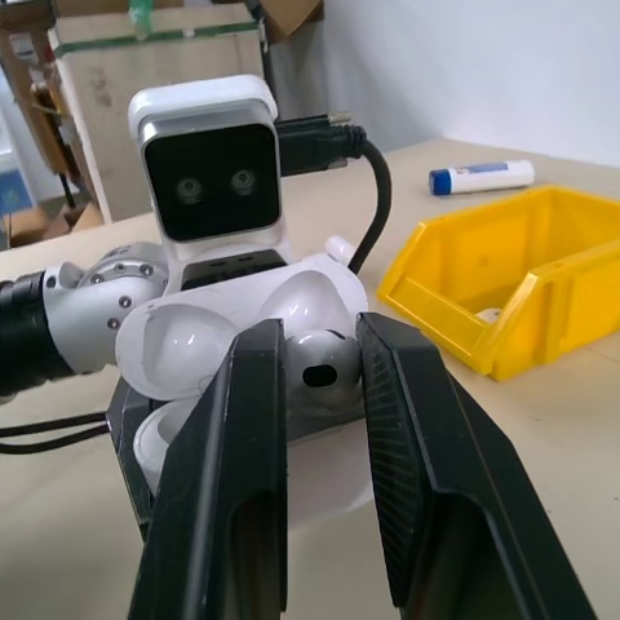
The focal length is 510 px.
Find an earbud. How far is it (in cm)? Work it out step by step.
Pixel: (327, 367)
Endpoints: (323, 330), (323, 407)
Span in the image = 407 − 330 = 77 px
Real span ≈ 1.5 cm
Distance = focal length × real span ÷ span in the image = 510 × 1.5 ÷ 77 = 9.9 cm
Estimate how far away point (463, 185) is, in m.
0.665
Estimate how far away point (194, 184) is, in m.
0.153
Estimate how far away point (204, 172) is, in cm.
15.1
